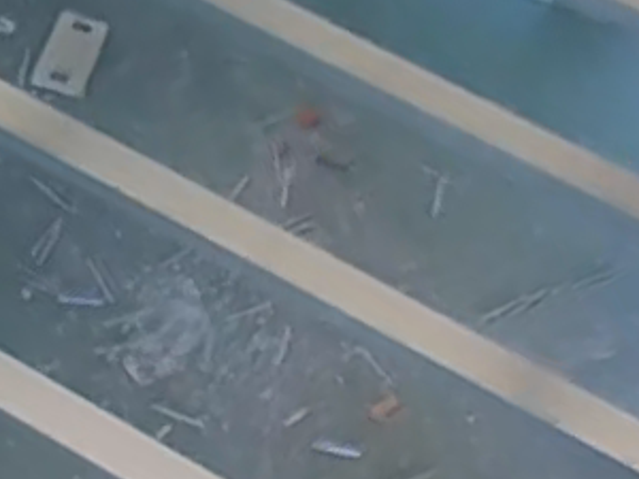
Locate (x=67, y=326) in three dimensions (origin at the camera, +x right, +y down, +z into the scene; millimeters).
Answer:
(-236, 82, 1133)

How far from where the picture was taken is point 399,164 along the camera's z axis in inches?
45.95

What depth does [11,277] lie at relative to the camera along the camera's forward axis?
1.13 m

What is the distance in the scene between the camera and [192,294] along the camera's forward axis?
1.10 meters

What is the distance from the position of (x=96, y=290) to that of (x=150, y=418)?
0.415 ft

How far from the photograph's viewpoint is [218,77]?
3.959ft

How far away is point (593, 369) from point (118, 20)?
0.58m

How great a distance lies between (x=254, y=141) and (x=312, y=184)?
0.237 ft

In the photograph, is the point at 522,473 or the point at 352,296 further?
the point at 522,473

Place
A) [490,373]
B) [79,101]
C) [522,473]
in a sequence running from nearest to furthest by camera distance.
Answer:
[490,373] < [522,473] < [79,101]

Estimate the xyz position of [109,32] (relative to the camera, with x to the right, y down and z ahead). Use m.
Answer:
(-0.211, -0.208, 1.229)

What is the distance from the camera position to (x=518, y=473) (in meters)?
1.06

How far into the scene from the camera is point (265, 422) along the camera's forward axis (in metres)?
1.10

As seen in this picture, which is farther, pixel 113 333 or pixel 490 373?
pixel 113 333

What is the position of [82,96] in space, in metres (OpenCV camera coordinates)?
(-0.236, -0.142, 1.211)

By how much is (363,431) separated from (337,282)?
475 mm

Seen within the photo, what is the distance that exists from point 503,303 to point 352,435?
232 millimetres

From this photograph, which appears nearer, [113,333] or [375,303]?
[375,303]

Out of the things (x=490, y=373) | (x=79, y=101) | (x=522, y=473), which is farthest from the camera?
(x=79, y=101)

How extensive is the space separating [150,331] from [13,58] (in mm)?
322

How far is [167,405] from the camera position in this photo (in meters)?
1.11

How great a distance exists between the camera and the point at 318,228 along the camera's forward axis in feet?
3.95

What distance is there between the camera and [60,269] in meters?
1.09
